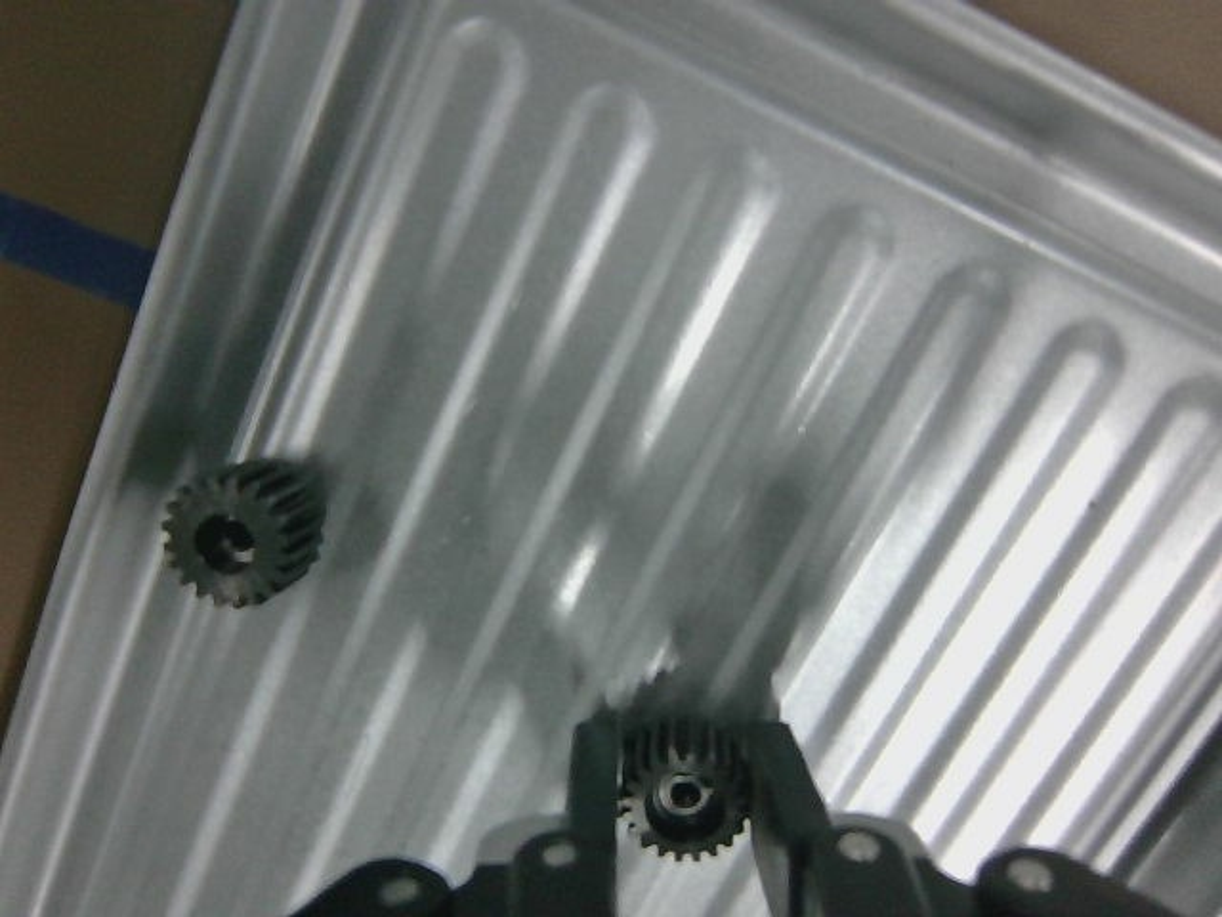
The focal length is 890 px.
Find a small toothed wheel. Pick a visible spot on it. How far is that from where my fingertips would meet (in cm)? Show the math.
Where the fingertips would meet: pixel (680, 778), depth: about 16.0 cm
Small toothed wheel: pixel (243, 526), depth: about 13.7 cm
Ahead = object depth - fingertip depth = 13.7 - 16.0 = -2.3 cm
Right of the fingertips: about -6.9 cm
Down from the fingertips: about -4.7 cm
Straight-line distance = sqrt(ahead^2 + right^2 + down^2) = sqrt((-2.3)^2 + (-6.9)^2 + (-4.7)^2) = 8.7 cm
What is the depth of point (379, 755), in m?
0.157
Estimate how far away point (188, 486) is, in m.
0.132
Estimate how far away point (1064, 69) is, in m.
0.124
